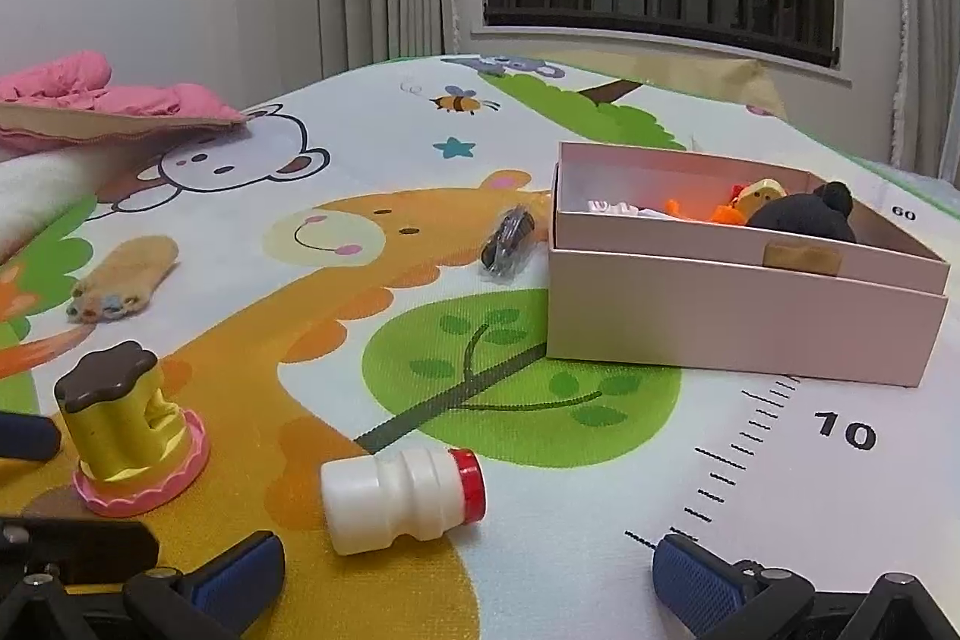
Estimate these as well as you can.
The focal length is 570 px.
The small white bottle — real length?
1.7 inches
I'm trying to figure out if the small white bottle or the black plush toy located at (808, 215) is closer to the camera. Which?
the small white bottle
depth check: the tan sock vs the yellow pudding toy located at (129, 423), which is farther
the tan sock
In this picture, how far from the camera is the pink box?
8.6 inches
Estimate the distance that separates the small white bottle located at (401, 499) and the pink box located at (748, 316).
6.6 inches
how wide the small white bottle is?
0.9 inches
